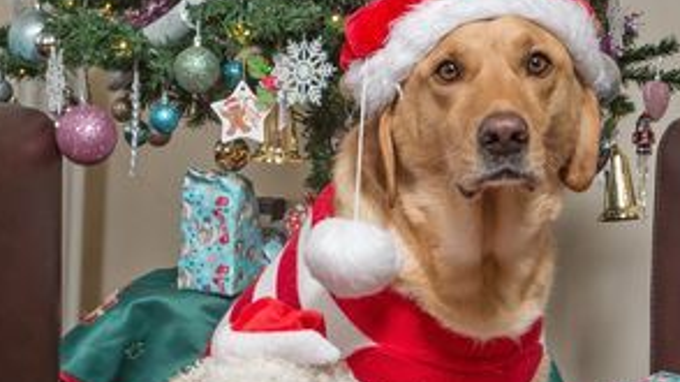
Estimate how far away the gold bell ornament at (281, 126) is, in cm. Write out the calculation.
Edge pixels: (284, 97), (266, 163)
True size ≈ 12.9 cm
Apparent size = √((284 - 266)² + (163 - 97)²) = 68 px
Focal length ≈ 1380 px
Depth = focal length × true size / apparent size = 1380 × 12.9 / 68 = 261.8 cm
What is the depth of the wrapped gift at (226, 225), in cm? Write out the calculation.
Edge pixels: (221, 172), (222, 297)
True size ≈ 23.4 cm
Apparent size = √((222 - 221)² + (297 - 172)²) = 125 px
Depth = focal length × true size / apparent size = 1380 × 23.4 / 125 = 258.3 cm
